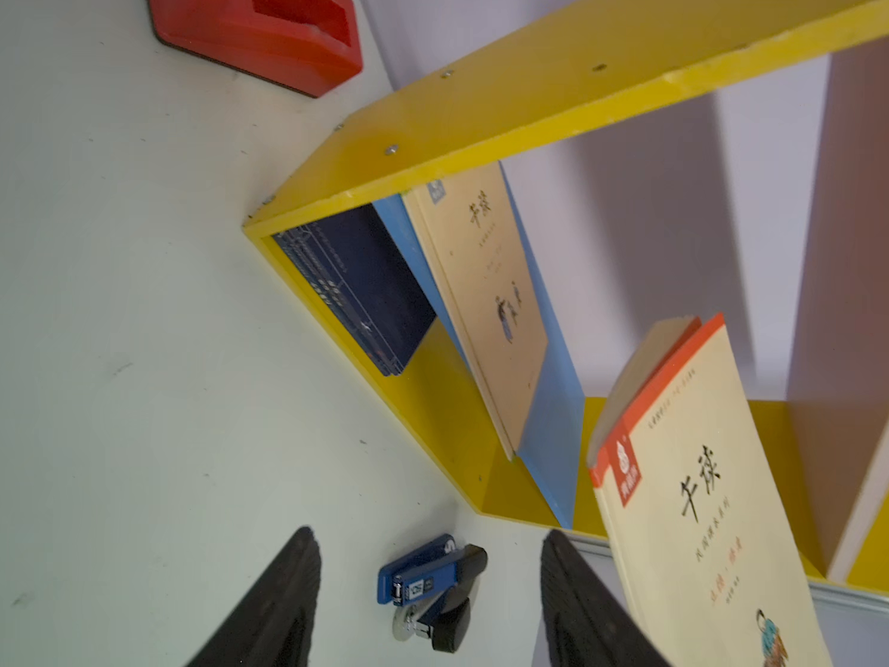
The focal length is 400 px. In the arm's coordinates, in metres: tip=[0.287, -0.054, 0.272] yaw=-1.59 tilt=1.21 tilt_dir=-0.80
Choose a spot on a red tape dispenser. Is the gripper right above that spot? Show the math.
Red tape dispenser: at (238, 6)
Spot straight below the gripper: (10, 481)
Gap right in the picture ≈ 0.038 m
Gap up in the picture ≈ 0.295 m
Picture right, in the arm's axes = (cos(yaw), sin(yaw)) = (cos(-1.59), sin(-1.59)) = (-0.019, -1.000)
Picture up, in the arm's axes = (-sin(yaw), cos(yaw)) = (1.000, -0.019)
Move = gap right × picture right + gap up × picture up = 0.038 × (-0.019, -1.000) + 0.295 × (1.000, -0.019) = (0.294, -0.044) m
New position = tip + move = (0.287, -0.054) + (0.294, -0.044) = (0.581, -0.098) m
Length of the move = √(0.294² + (-0.044)²) = 0.297 m
Lined up (within 0.02 m)? 0.297 ≥ 0.02, so no
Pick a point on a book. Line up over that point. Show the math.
Book: at (703, 549)
Spot straight below the gripper: (10, 481)
Gap right in the picture ≈ 0.178 m
Gap up in the picture ≈ -0.033 m
Picture right, in the arm's axes = (cos(yaw), sin(yaw)) = (cos(-1.59), sin(-1.59)) = (-0.019, -1.000)
Picture up, in the arm's axes = (-sin(yaw), cos(yaw)) = (1.000, -0.019)
Move = gap right × picture right + gap up × picture up = 0.178 × (-0.019, -1.000) + (-0.033) × (1.000, -0.019) = (-0.036, -0.177) m
New position = tip + move = (0.287, -0.054) + (-0.036, -0.177) = (0.251, -0.231) m
Length of the move = √((-0.036)² + (-0.177)²) = 0.181 m
Lined up before moving (within 0.02 m)? 0.181 ≥ 0.02, so no
